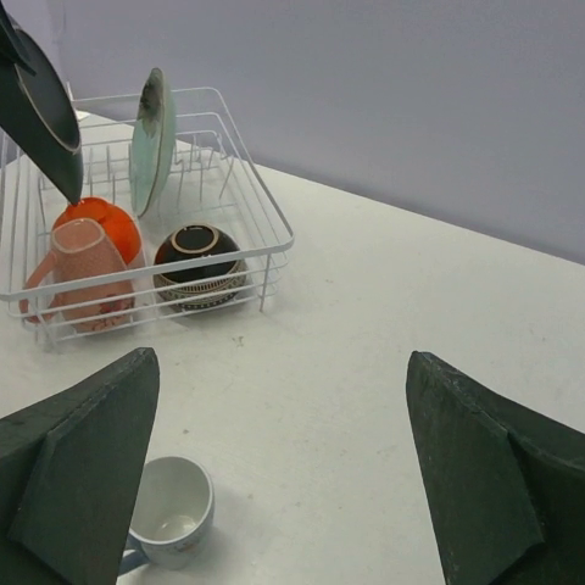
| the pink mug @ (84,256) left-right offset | left 20.2 cm |
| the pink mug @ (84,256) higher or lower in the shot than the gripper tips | higher |
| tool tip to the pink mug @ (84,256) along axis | 28.4 cm |
